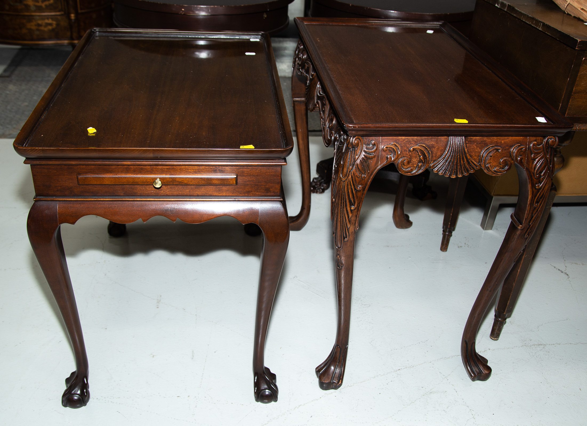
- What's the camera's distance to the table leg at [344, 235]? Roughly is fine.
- 1.6 m.
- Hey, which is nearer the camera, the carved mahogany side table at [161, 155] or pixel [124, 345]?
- The carved mahogany side table at [161, 155].
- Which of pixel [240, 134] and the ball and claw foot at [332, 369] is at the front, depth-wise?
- Pixel [240, 134].
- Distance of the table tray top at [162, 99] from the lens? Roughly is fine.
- 1.7 m.
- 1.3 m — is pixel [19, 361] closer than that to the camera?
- No.
